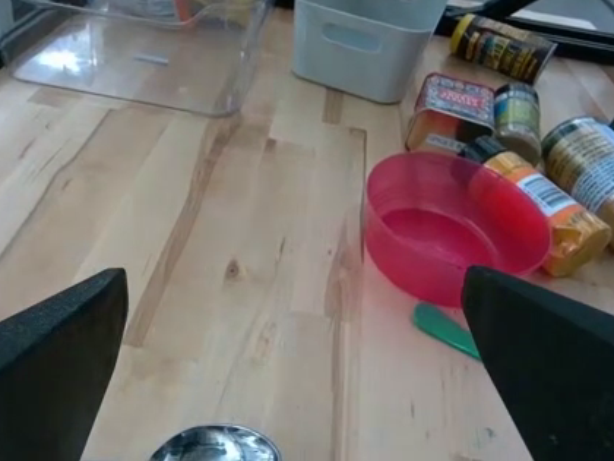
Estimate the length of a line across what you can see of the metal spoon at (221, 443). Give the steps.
Physical span ≈ 4.9 cm
Endpoints: (165, 443), (272, 443)
Span in pixels = 272 − 165 = 107 px
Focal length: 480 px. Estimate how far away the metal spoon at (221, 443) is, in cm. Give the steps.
Depth = focal length × physical span ÷ span in pixels = 480 × 4.9 ÷ 107 = 22.0 cm
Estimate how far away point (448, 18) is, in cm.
62.7
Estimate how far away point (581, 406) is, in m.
0.07
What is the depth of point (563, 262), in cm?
31.0
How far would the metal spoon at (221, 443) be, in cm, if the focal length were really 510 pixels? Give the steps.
Depth = focal length × physical span ÷ span in pixels = 510 × 4.9 ÷ 107 = 23.4 cm
